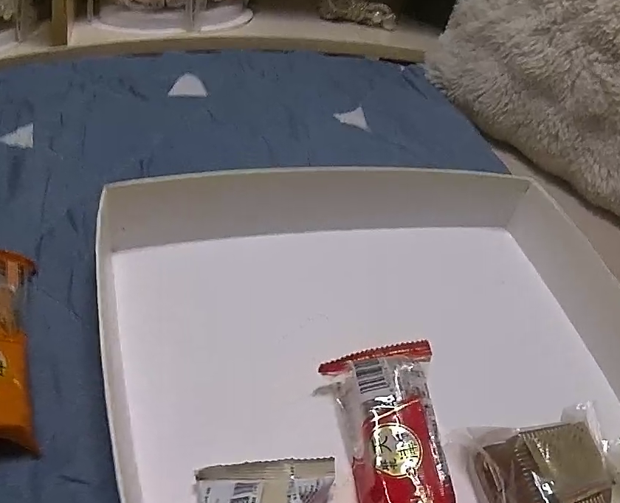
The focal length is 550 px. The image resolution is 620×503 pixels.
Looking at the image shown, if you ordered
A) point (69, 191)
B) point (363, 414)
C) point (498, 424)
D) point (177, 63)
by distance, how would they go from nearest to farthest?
point (363, 414)
point (498, 424)
point (69, 191)
point (177, 63)

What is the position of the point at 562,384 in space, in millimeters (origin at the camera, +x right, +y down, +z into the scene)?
(167, 81, 328)

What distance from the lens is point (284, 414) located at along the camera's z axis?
275 millimetres

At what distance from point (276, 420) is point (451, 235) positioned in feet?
0.71

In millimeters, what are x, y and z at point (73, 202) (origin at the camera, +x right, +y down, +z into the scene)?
(-165, -42, 365)

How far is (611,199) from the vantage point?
51.5cm

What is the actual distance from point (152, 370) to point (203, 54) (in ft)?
1.26

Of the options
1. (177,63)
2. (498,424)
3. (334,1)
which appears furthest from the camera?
(334,1)

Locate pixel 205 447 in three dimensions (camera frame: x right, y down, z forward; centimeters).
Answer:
(-5.2, 9.4, 25.4)

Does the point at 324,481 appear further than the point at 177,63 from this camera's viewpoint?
No

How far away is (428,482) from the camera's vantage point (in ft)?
0.74

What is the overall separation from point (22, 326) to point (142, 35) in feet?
1.31

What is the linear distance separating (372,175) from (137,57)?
1.041 ft

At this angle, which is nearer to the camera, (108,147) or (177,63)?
(108,147)

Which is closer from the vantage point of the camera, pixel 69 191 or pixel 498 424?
pixel 498 424

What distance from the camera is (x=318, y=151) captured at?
45.7 centimetres

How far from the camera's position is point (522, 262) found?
41.5 cm

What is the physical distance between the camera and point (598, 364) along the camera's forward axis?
34.7 centimetres

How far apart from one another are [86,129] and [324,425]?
316 mm

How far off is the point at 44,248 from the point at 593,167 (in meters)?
0.50

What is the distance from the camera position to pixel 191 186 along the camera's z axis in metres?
0.34

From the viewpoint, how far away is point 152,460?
24.4 centimetres

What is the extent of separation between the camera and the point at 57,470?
23.2cm
